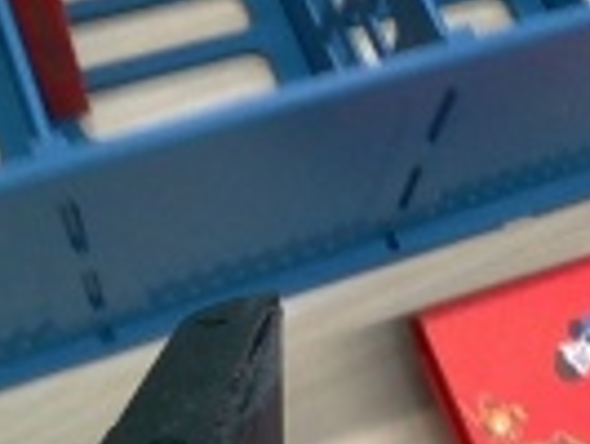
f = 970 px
> Is the blue file rack at x=130, y=237 nearer the camera than the surface at x=286, y=68, or is it the reverse?
The blue file rack at x=130, y=237
> i need the depth for the surface at x=570, y=437
In cm, please. Write numbers in words.
Twenty-three centimetres
> What's nearer the camera in this picture, the surface at x=277, y=268 or the surface at x=361, y=113?
The surface at x=361, y=113
> the surface at x=117, y=68 or the surface at x=170, y=144 nearer to camera
The surface at x=170, y=144
> If I'm looking through this camera, how far away is the surface at x=153, y=202? In cm, please. Write numbers in words.
Twenty centimetres
